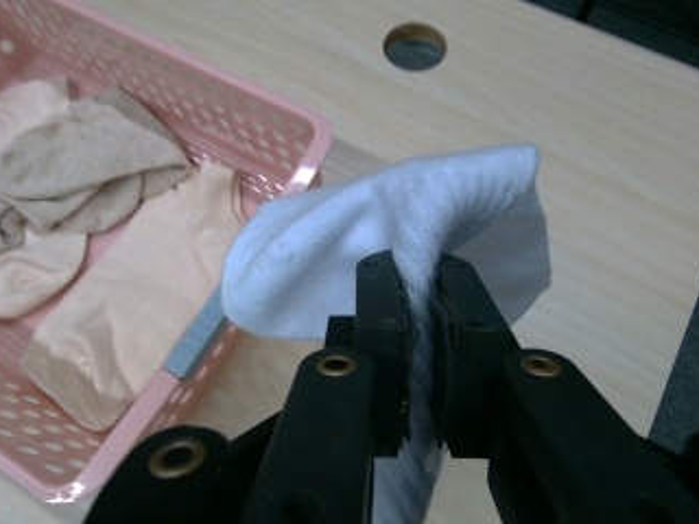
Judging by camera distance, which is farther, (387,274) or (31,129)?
(31,129)

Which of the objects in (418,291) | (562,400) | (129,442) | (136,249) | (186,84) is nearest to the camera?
(562,400)

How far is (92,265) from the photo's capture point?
31.1 cm

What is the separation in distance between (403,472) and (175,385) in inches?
5.81

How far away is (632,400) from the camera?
0.880ft

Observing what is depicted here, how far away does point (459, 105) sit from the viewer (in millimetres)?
344

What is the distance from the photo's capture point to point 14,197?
1.020 ft

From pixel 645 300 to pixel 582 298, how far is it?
0.039m

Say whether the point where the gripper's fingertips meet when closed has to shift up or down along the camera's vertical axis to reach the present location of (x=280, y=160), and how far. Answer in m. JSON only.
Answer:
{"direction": "up", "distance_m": 0.071}

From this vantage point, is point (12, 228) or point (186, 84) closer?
point (186, 84)

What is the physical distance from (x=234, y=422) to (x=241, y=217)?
12.9 centimetres

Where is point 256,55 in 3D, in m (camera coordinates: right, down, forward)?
(-0.072, -0.161, 0.371)

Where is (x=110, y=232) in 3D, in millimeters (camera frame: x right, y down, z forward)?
(-158, -20, 320)

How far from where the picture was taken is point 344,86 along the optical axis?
1.168 feet

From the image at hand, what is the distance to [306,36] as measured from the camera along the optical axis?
0.375 m

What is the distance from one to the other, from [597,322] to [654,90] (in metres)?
0.187

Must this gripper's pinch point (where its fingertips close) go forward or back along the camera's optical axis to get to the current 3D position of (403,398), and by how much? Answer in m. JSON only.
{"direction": "back", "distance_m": 0.034}

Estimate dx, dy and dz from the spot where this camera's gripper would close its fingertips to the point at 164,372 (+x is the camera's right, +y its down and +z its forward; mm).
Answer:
(-92, 41, 95)

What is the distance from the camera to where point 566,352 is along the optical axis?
280mm

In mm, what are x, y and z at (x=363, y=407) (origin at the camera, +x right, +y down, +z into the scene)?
(2, 19, 62)

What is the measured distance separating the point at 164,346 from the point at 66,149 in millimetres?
147

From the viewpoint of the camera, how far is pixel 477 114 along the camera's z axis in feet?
1.118

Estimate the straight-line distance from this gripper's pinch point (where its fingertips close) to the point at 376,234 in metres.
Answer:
0.020

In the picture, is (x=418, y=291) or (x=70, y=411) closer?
(x=418, y=291)

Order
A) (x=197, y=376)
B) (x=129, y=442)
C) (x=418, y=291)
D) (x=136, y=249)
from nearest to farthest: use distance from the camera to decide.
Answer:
(x=418, y=291) < (x=129, y=442) < (x=197, y=376) < (x=136, y=249)

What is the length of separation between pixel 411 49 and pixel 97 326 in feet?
1.000

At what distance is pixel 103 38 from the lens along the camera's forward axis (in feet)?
0.967
